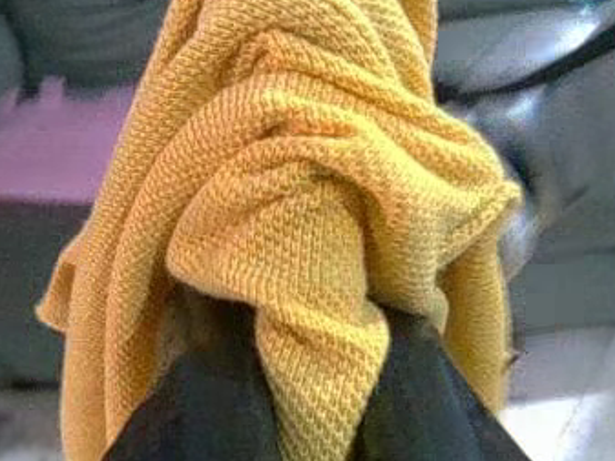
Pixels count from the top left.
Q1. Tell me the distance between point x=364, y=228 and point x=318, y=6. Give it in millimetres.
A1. 27

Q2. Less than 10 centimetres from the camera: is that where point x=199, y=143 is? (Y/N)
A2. Y.

